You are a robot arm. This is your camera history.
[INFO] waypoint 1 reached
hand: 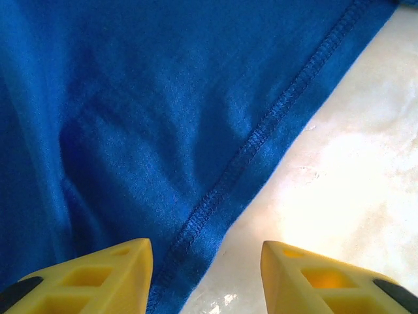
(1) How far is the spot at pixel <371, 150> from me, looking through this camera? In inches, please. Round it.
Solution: 5
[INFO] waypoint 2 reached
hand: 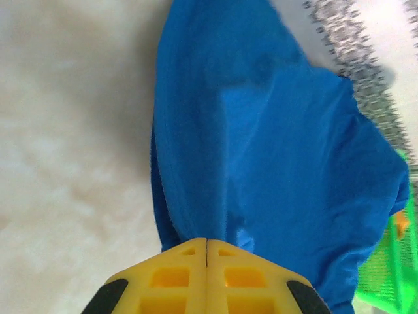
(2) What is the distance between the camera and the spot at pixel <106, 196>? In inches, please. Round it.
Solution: 9
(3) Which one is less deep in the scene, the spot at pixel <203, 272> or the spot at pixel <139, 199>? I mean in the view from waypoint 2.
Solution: spot at pixel <203, 272>
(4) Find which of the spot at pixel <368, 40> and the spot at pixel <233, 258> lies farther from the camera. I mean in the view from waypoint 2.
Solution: spot at pixel <368, 40>
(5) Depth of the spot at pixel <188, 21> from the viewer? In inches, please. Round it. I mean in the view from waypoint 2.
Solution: 10
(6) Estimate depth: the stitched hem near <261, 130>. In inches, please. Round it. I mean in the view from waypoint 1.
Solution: 5
